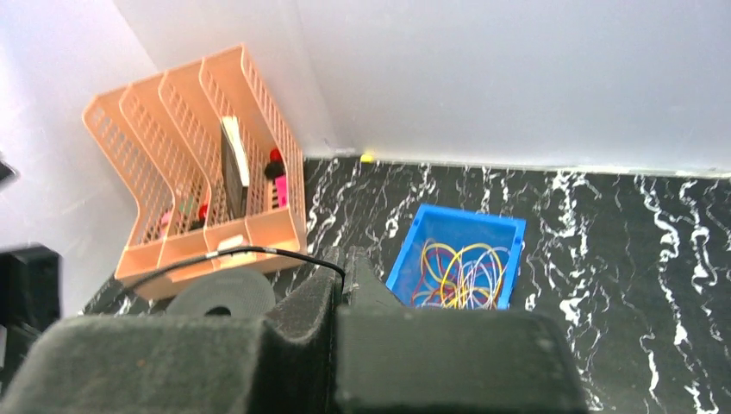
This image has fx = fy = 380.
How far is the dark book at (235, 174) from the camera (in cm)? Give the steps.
Actual span ≈ 17.1 cm
Endpoints: (228, 117), (241, 216)
Span in the image = sqrt((241 - 228)^2 + (216 - 117)^2) = 100 px
Depth = focal length * actual span / span in the image = 380 * 17.1 / 100 = 65.0 cm
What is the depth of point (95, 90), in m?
0.75
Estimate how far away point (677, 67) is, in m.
0.54
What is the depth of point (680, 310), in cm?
49.3
